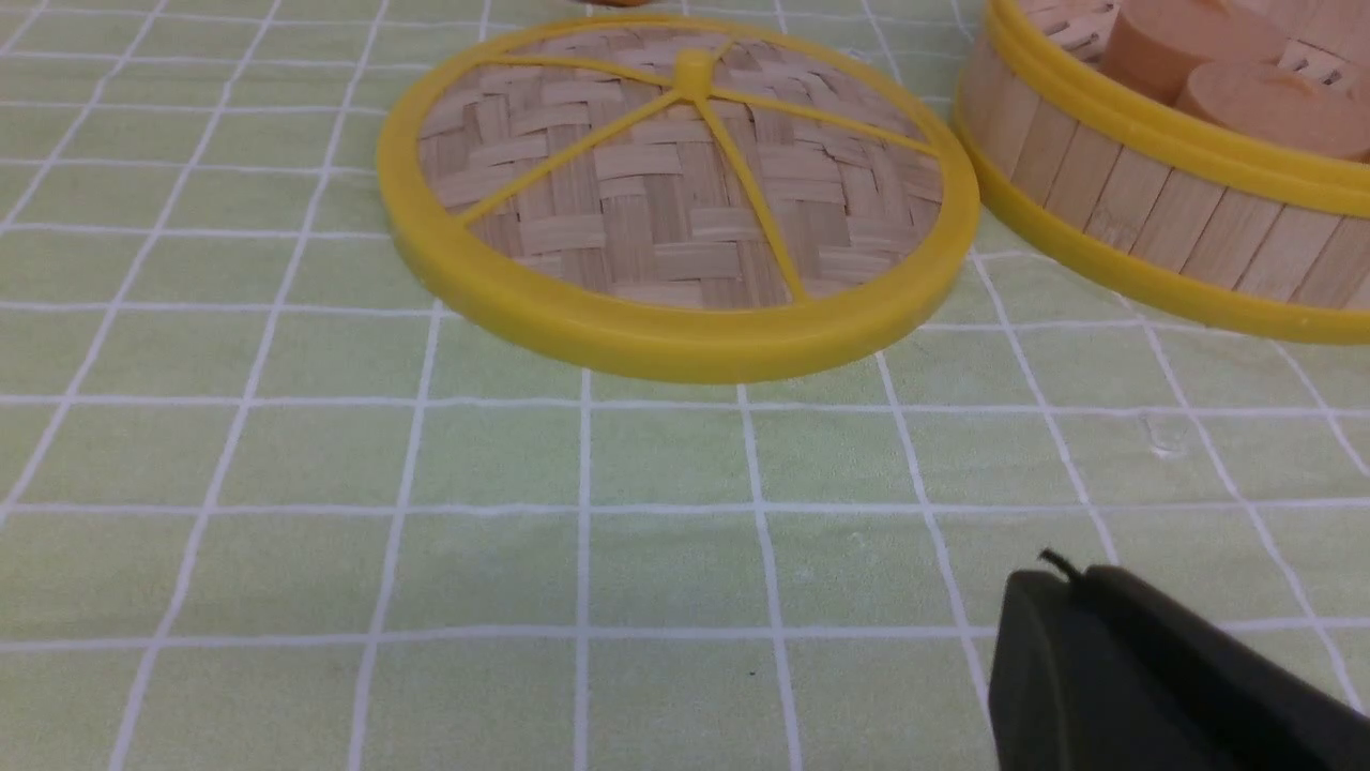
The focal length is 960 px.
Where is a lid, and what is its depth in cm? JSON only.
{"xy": [680, 192], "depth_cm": 32.2}
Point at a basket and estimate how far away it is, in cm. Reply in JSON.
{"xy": [1168, 214], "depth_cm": 33.1}
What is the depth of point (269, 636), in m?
0.224
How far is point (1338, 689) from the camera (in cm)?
24.5
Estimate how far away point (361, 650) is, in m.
0.224
